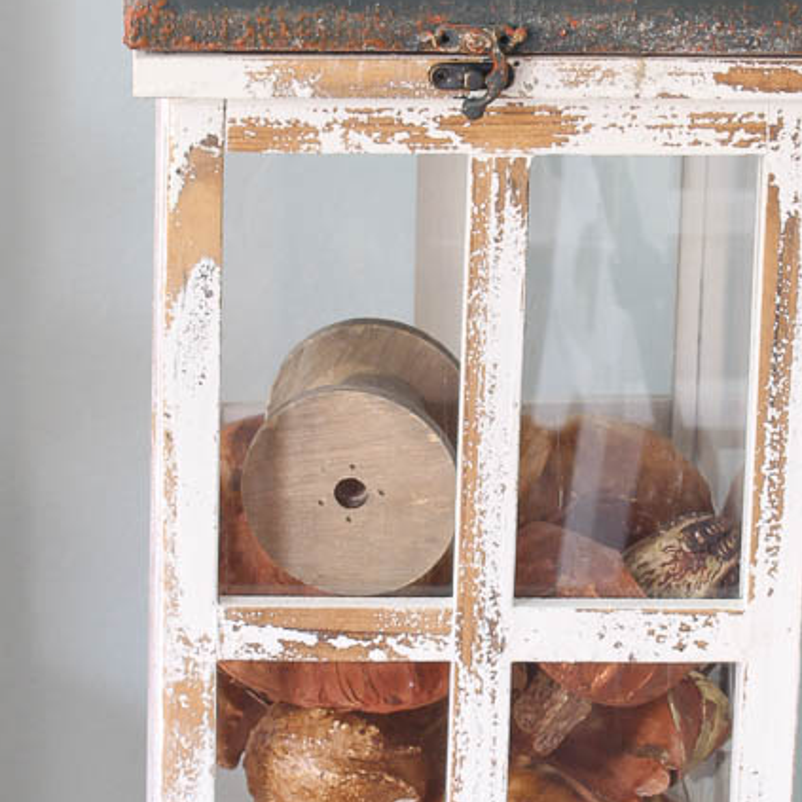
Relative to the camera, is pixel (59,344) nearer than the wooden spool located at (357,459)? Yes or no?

No

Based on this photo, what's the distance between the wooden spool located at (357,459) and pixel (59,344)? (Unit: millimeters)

About 295mm

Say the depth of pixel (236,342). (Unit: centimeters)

About 121.3cm

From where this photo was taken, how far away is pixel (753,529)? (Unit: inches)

About 48.5in

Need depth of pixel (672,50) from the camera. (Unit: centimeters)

About 117.2cm

